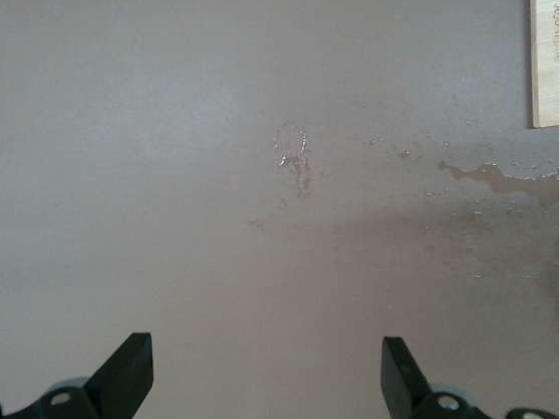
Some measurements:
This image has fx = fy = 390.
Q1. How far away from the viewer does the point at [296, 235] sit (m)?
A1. 0.586 metres.

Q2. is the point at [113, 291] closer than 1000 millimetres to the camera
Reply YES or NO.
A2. YES.

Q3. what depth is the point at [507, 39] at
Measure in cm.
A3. 51.4 centimetres.

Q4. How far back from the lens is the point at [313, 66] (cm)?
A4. 53.8 centimetres.

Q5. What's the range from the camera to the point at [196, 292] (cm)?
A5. 61.4 centimetres.

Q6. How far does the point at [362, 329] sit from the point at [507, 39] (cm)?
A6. 46.5 centimetres.

